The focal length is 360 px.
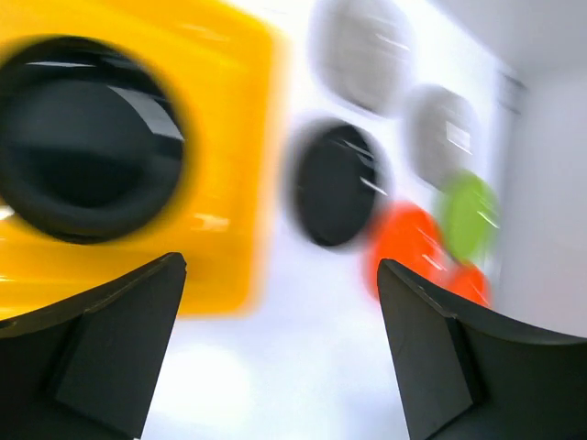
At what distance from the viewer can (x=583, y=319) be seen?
618 millimetres

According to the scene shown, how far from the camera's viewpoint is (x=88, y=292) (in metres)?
0.100

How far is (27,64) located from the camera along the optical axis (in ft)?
0.822

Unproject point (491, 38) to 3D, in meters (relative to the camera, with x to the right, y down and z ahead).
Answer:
(0.341, -0.320, 0.614)

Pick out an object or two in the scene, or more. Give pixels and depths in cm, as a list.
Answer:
- bin (228,183): 32.8 cm

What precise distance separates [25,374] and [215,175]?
0.954 ft

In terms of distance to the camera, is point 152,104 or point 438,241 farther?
point 438,241

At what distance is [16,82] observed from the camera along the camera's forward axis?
0.802 ft

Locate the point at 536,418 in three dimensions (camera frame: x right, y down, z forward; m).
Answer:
(0.039, 0.031, 0.057)

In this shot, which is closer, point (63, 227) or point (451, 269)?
point (63, 227)

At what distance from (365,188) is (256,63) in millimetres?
227

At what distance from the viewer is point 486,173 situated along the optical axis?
68.6 cm

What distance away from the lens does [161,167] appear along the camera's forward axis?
0.303 metres

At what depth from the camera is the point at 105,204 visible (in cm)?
27.6

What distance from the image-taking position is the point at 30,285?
26.4 centimetres

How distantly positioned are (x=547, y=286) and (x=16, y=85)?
0.813 m

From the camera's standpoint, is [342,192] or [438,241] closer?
[342,192]

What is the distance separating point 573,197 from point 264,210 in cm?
60.1
